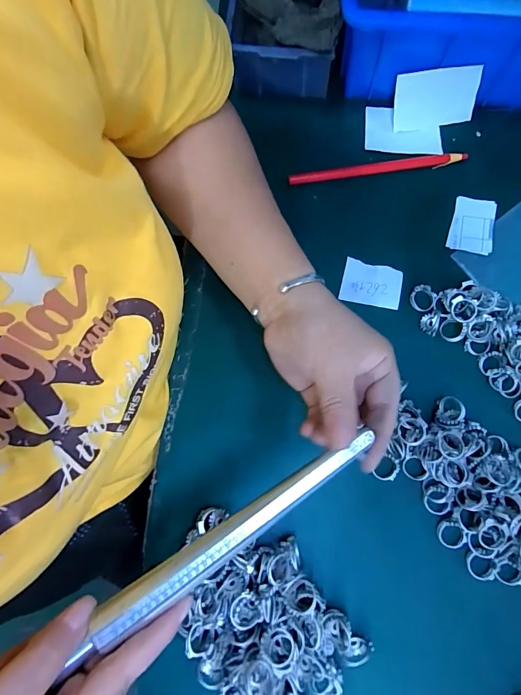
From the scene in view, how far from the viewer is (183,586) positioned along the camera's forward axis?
20.6cm

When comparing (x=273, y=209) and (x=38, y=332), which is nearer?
(x=38, y=332)

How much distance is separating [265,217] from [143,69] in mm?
110

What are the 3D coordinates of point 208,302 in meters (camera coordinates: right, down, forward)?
(-0.044, -0.041, 0.322)

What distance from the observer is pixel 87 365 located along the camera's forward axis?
18.6 cm

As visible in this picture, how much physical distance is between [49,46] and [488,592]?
0.407 metres

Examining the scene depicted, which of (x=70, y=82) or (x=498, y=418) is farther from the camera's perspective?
(x=498, y=418)

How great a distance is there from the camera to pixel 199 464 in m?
0.297

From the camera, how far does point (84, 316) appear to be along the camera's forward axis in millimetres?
171

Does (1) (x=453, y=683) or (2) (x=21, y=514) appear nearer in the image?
(2) (x=21, y=514)

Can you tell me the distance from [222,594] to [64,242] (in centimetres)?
25.6

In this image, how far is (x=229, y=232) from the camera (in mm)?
254

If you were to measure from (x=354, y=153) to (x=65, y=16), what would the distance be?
0.880 ft

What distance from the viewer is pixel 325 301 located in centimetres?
23.0

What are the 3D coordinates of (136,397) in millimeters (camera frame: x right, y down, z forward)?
(-72, 28, 222)

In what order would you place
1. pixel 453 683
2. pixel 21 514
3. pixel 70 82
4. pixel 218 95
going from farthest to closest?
pixel 453 683, pixel 218 95, pixel 21 514, pixel 70 82

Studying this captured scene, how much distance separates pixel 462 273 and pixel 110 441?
0.302 m

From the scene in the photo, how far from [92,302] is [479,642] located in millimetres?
360

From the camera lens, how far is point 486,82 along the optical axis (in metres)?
0.296

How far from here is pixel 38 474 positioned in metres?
0.191

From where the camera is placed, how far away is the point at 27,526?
193 millimetres

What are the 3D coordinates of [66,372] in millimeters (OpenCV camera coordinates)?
(-91, 11, 182)

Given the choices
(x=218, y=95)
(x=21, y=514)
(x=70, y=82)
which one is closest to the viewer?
(x=70, y=82)
